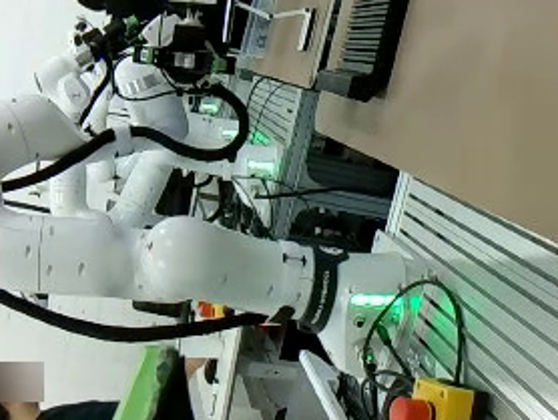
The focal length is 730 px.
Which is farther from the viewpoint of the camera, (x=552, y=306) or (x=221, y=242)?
(x=221, y=242)

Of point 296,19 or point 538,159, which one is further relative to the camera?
point 296,19

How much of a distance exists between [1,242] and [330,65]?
0.59m

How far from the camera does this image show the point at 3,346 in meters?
4.87

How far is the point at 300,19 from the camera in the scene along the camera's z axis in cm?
226.4

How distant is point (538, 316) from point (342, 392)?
1.654 feet

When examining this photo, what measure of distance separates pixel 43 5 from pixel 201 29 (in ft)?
14.54

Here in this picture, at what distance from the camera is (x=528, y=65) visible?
56.5cm

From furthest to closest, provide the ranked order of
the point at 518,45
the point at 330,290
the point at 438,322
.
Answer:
the point at 330,290 → the point at 438,322 → the point at 518,45

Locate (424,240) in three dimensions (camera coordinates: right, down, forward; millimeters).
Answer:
(213, 46, 1050)

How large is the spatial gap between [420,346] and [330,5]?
1.22 m

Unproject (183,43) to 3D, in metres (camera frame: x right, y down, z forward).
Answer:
(-0.148, -0.251, 1.076)

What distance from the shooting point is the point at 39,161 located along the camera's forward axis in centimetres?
118.0

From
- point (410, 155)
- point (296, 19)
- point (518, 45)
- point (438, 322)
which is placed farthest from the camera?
point (296, 19)

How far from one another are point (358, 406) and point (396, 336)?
16.8cm

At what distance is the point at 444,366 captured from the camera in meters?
0.92

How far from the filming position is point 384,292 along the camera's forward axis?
1.04m

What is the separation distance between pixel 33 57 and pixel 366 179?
3.76m

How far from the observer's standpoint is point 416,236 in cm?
108.1

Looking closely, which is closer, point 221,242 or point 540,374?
point 540,374

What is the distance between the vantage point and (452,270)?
95.3cm

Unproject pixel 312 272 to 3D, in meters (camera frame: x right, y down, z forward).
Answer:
(0.047, 0.090, 1.043)

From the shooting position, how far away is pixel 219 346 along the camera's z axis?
2353 mm
